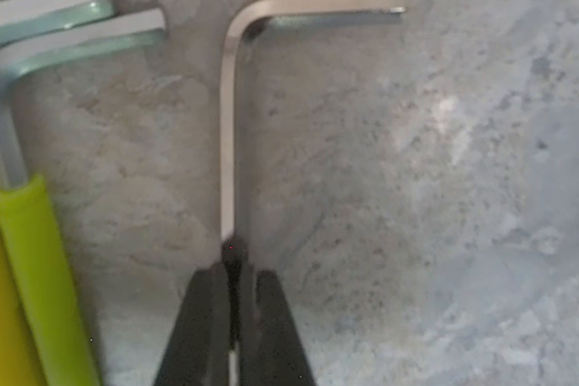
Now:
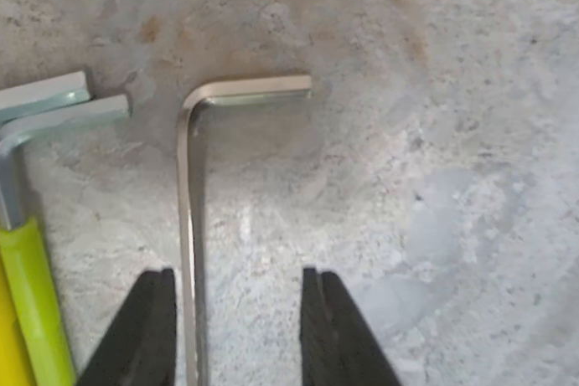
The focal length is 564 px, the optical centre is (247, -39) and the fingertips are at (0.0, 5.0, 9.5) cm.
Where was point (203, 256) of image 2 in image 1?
[259, 223]
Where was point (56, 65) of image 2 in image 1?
out of view
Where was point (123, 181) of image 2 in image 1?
[156, 126]
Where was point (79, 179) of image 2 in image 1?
[98, 124]
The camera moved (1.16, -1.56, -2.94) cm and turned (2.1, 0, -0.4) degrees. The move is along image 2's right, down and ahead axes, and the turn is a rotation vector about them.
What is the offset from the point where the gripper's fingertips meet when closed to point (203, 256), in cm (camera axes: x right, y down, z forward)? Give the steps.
Match in image 1: (259, 223)
Lens distortion: small
Without the rotation = (259, 223) rotated by (-2.1, 0, 0.4) degrees = (257, 249)
Disparity in x = 257 − 203 = 54 px
Pixels from centre = 257 − 247 = 10 px
Depth = (focal length × move right − pixels from centre × move ahead) / disparity = (564 × 1.16 − 10 × (-2.94)) / 54 = (654.24 − (-29.4)) / 54 = 683.64 / 54 = 12.7 cm
Right of the camera ≈ -1.0 cm
Down from the camera ≈ 6.2 cm
From the fingertips = (right, down, depth) − fingertips = (-1.0, 6.2, 12.7) − (0.0, 5.0, 9.5) = (-1.0, 1.2, 3.2) cm
Between the fingers? no
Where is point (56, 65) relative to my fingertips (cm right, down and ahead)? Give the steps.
Match in image 1: out of view, so can't triangulate
Estimated depth ≈ 11.7 cm
Right of the camera ≈ -4.0 cm
Down from the camera ≈ 2.0 cm
From the fingertips = (right, down, depth) − fingertips = (-4.0, 2.0, 11.7) − (0.0, 5.0, 9.5) = (-4.0, -3.0, 2.2) cm
Between the fingers? no
